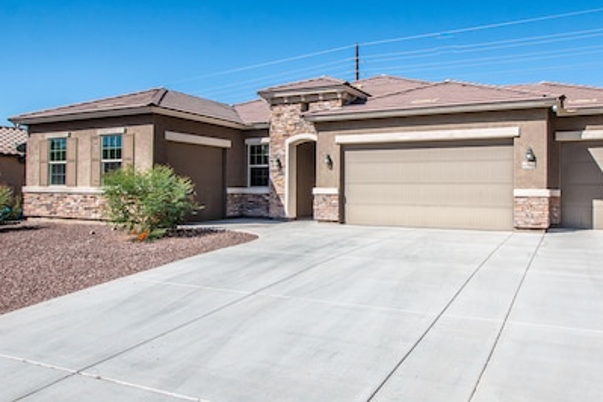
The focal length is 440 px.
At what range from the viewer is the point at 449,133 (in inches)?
462

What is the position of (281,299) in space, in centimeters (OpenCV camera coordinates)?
(-22, 126, 582)

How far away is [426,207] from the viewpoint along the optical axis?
12.2 metres

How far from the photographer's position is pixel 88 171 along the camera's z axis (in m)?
15.8

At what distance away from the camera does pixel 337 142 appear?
13.7m

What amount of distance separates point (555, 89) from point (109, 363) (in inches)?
590

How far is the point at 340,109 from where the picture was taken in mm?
13358

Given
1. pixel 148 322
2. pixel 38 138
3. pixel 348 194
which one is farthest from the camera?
pixel 38 138

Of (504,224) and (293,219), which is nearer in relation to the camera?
(504,224)

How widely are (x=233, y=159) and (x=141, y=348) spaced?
12.6 m

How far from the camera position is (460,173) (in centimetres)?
1178

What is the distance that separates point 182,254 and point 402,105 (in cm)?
737

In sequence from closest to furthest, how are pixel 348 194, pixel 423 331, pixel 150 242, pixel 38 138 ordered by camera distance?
pixel 423 331 → pixel 150 242 → pixel 348 194 → pixel 38 138

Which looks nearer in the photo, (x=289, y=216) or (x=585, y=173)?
(x=585, y=173)

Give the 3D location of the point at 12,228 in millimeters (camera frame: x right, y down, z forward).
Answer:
(-8311, 782, 14410)

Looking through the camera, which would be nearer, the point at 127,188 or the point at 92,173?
the point at 127,188

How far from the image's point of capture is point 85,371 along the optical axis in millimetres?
4155

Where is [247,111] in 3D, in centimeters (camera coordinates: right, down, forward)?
(-216, -374, 1866)

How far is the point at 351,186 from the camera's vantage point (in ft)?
44.5

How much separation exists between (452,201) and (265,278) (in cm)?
696

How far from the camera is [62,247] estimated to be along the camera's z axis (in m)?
10.6

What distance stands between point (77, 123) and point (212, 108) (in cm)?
439

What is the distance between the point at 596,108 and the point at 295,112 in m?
9.29
